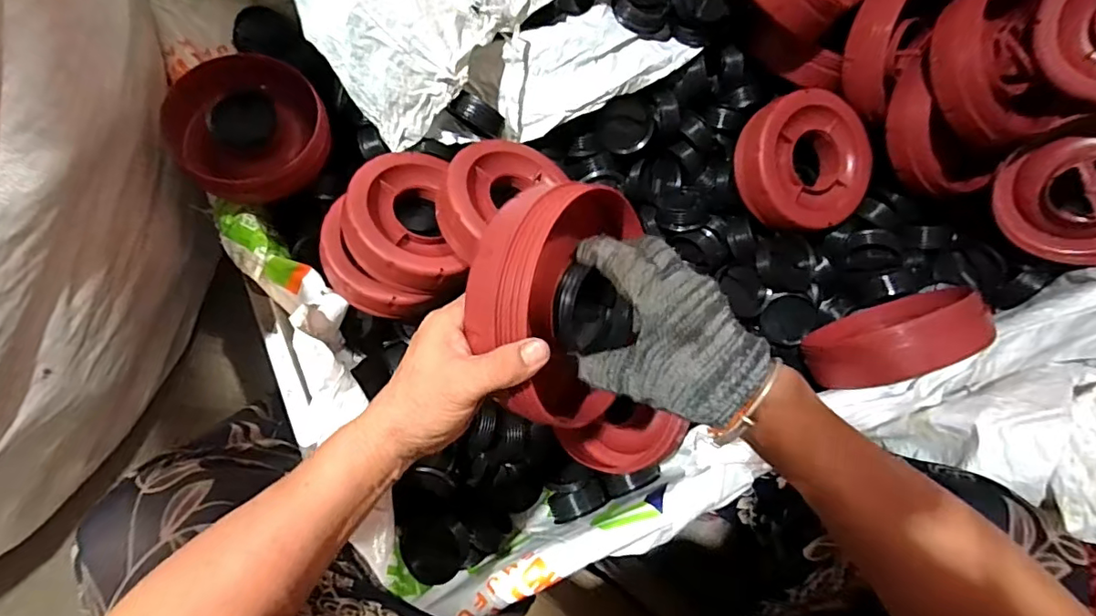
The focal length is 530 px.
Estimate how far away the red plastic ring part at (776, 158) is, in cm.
62.8
